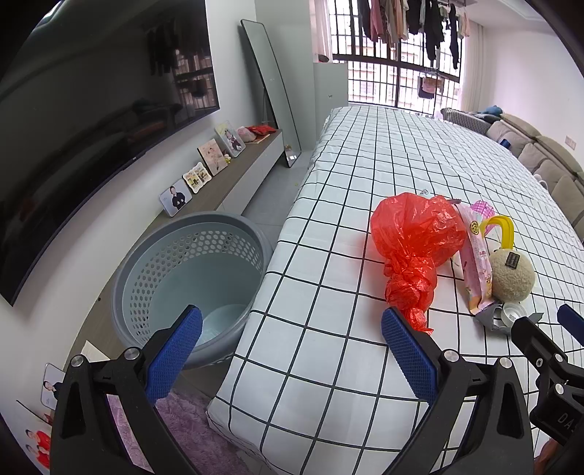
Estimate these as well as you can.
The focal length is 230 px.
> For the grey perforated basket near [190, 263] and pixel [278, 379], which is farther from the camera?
the grey perforated basket near [190, 263]
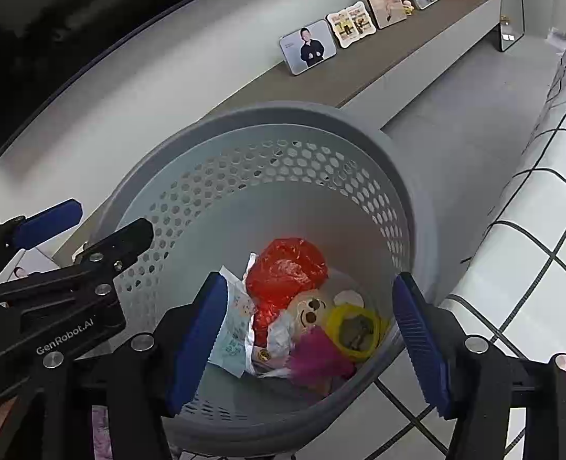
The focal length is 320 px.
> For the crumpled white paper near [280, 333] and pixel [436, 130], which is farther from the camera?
pixel [436, 130]
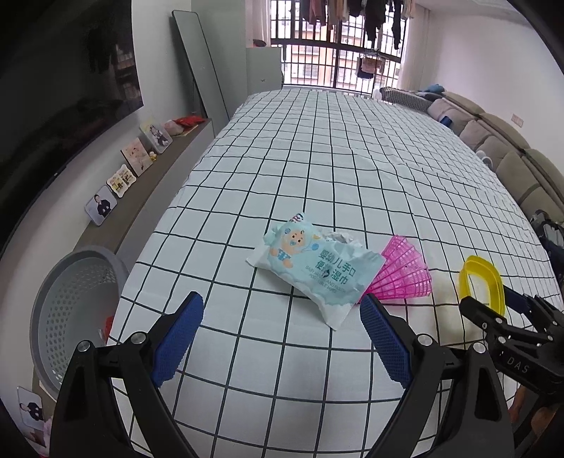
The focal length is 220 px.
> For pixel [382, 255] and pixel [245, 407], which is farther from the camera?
pixel [382, 255]
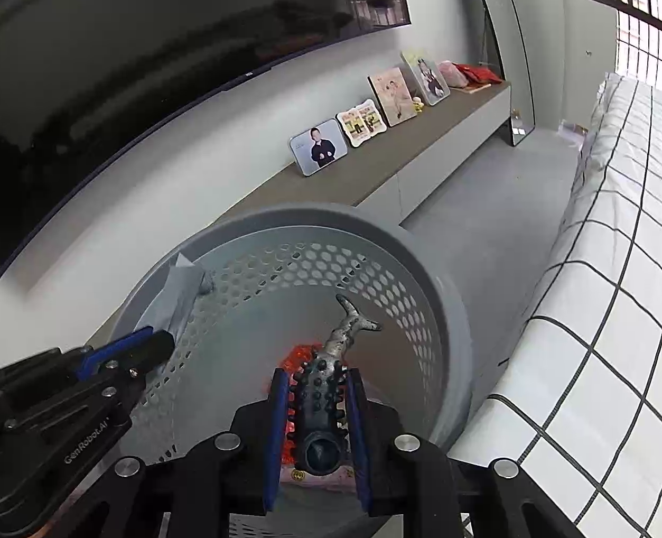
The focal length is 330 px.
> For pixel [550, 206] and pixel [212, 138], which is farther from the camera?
pixel [550, 206]
